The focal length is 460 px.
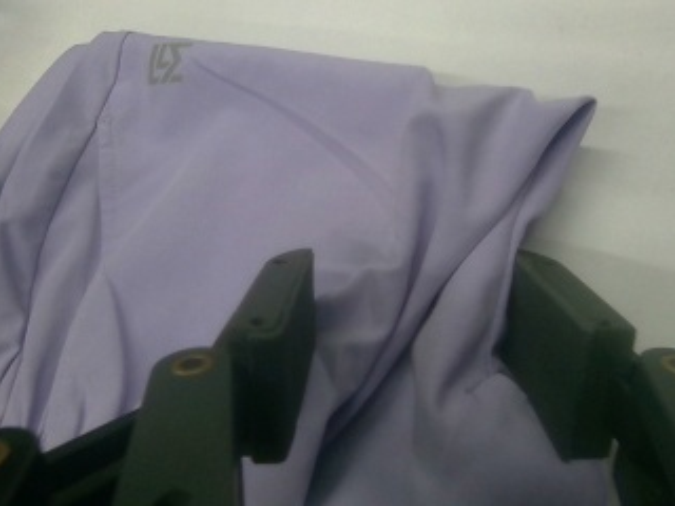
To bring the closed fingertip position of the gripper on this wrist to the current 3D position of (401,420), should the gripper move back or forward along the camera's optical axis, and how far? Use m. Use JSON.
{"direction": "back", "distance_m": 0.019}

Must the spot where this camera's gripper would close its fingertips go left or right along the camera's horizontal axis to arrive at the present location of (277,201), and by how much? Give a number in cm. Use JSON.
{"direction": "left", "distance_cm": 3.3}

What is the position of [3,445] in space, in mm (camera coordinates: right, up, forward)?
(-39, -23, 56)

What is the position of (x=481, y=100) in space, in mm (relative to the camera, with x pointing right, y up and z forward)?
(31, 33, 97)

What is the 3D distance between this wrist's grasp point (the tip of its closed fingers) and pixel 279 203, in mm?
41

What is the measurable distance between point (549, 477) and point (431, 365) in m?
0.028

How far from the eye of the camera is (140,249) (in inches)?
5.68

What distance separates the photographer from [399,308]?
9.6cm

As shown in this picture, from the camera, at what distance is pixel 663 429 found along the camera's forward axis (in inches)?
2.07

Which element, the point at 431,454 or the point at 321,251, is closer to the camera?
the point at 431,454

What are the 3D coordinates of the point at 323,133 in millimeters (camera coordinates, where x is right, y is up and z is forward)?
(-4, 34, 130)

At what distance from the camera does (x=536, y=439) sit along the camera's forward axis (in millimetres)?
80

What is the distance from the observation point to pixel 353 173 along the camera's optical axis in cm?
12.0

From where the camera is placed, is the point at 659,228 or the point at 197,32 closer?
the point at 659,228

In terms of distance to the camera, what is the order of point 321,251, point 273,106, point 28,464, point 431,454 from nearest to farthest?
point 28,464, point 431,454, point 321,251, point 273,106

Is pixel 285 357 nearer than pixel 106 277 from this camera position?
Yes

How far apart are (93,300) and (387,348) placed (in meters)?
0.097

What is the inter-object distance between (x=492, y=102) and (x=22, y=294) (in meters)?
0.167

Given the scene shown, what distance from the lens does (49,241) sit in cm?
17.0

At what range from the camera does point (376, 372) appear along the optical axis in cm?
9.6

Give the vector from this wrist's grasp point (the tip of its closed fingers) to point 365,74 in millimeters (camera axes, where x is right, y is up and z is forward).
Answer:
(-8, 55, 12)

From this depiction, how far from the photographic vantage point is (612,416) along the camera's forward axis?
6.6 centimetres

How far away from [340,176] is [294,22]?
0.095m

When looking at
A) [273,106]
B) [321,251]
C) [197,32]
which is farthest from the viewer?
[197,32]

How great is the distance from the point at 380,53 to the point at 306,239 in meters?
0.078

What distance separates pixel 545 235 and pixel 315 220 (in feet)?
0.183

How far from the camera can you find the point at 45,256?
169 millimetres
